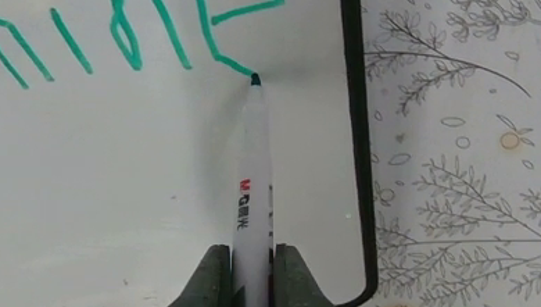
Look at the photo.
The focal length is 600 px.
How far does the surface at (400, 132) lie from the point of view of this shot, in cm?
That's 30 cm.

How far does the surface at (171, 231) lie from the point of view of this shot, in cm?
That's 24 cm.

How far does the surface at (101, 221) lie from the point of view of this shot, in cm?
That's 23 cm.

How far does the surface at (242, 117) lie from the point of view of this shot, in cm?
That's 20 cm.

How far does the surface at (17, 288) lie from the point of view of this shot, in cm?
That's 26 cm.

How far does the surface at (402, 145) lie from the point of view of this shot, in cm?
That's 30 cm.

